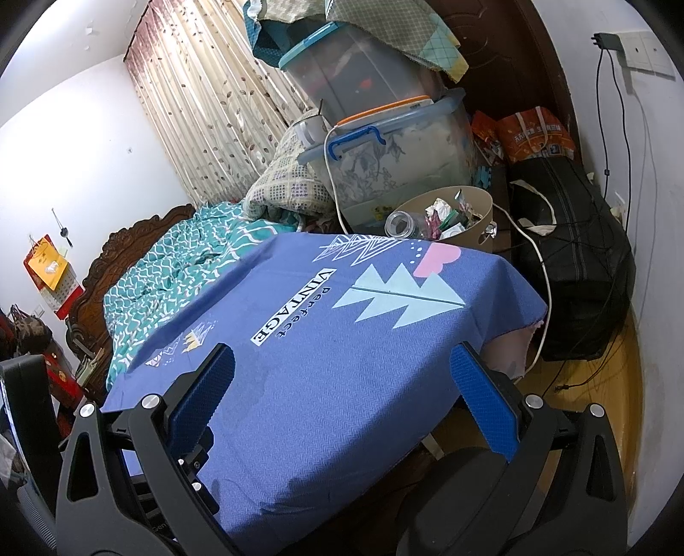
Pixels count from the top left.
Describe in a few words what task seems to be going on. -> Possibly tidying or clearing a tabletop
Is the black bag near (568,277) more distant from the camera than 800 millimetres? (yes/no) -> no
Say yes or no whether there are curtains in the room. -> Yes, patterned curtains
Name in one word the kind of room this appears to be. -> Bedroom
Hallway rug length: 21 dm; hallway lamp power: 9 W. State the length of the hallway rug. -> The hallway rug is 21 dm long.
